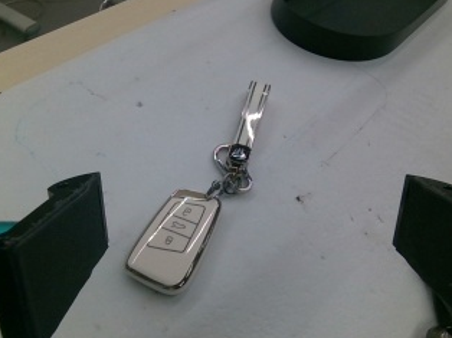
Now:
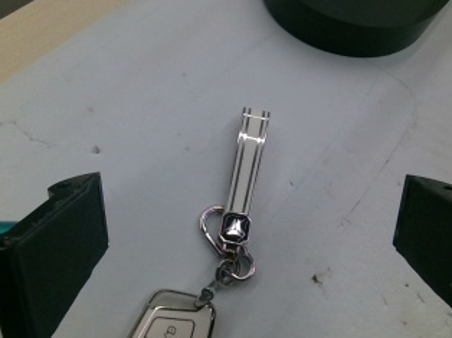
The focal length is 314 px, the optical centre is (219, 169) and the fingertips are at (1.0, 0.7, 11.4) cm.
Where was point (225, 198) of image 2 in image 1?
[233, 141]
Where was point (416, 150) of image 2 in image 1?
[384, 123]
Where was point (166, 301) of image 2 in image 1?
[184, 194]
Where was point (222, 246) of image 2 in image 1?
[228, 165]
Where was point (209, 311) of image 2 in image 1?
[216, 202]
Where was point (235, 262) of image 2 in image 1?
[237, 178]
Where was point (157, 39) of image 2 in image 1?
[190, 38]
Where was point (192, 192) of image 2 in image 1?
[208, 134]
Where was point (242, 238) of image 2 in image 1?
[244, 159]
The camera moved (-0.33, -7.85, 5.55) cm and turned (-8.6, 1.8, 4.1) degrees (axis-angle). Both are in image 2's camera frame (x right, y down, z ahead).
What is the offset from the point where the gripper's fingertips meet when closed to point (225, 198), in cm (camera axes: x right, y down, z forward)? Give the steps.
In image 1: (233, 141)
Lens distortion: small
Corrected for the turn = (233, 141) rotated by (8.6, -1.8, -4.1) degrees = (220, 92)
Parallax in y = 92 - 198 = -106 px
Pixels from centre = 92 - 169 = -77 px
Depth = (focal length · move down - pixels from centre · move ahead) / parallax = (314 · (-7.85) - (-77) · 5.55) / (-106) = (-2464.9 - (-427.35)) / (-106) = -2037.55 / (-106) = 19.2 cm
Right of the camera = (x - centre x) · depth / focal length = (225 - 219) · 19.2 / 314 = 0.4 cm
Down from the camera = (y - centre y) · depth / focal length = (198 - 169) · 19.2 / 314 = 1.8 cm
Offset = (right, down, depth) - fingertips = (0.4, 1.8, 19.2) - (1.0, 0.7, 11.4) = (-0.6, 1.1, 7.8) cm
Between the fingers? no
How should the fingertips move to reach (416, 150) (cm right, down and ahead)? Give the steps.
In image 1: (384, 123)
Lens distortion: small
Corrected for the turn = (384, 123) rotated by (8.6, -1.8, -4.1) degrees = (372, 63)
Parallax in y = 63 - 150 = -87 px
Pixels from centre = 63 - 169 = -106 px
Depth = (focal length · move down - pixels from centre · move ahead) / parallax = (314 · (-7.85) - (-106) · 5.55) / (-87) = (-2464.9 - (-588.3)) / (-87) = -1876.6 / (-87) = 21.6 cm
Right of the camera ≈ 13.8 cm
Down from the camera ≈ -1.4 cm
Offset = (right, down, depth) - fingertips = (13.8, -1.4, 21.6) - (1.0, 0.7, 11.4) = (12.8, -2.1, 10.2) cm
Between the fingers? no
